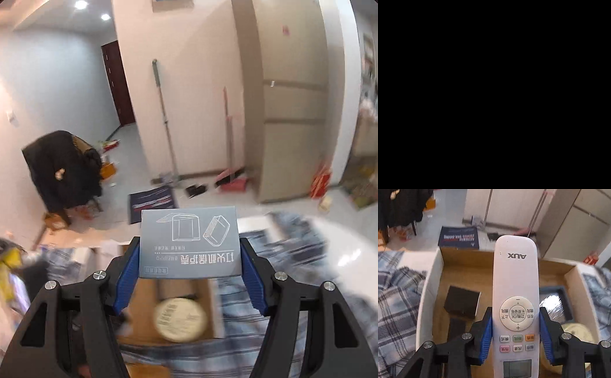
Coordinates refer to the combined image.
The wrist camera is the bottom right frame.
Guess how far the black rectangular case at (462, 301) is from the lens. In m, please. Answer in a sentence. In camera coordinates, the black rectangular case at (462, 301) has a depth of 0.156 metres.
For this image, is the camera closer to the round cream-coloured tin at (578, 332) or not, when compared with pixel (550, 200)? yes
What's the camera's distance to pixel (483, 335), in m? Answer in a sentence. Pixel (483, 335) appears at a camera distance of 0.083 metres.
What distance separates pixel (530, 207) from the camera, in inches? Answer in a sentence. From the viewpoint of this photo, pixel (530, 207) is 51.3 inches away.
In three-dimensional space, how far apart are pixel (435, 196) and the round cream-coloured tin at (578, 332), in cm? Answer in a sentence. The Euclidean distance from pixel (435, 196) to the round cream-coloured tin at (578, 332) measures 272.7 centimetres.
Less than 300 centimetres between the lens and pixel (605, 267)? yes
